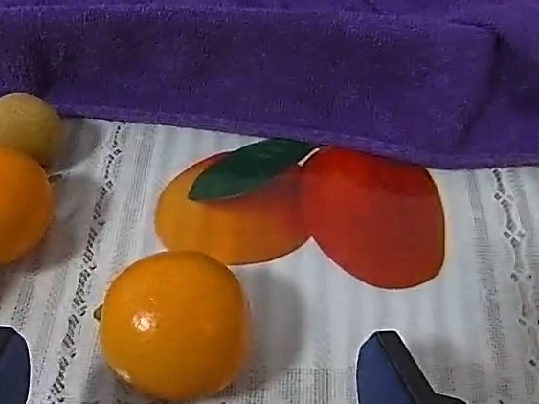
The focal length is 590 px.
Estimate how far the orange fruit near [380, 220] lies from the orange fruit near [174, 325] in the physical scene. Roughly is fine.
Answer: Approximately 3 inches.
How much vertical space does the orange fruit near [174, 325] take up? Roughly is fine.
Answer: I'd say 1 inch.
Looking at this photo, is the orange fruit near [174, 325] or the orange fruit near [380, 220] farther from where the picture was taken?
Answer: The orange fruit near [380, 220], I'd say.
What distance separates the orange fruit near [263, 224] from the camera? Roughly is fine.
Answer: It's 6 inches away.
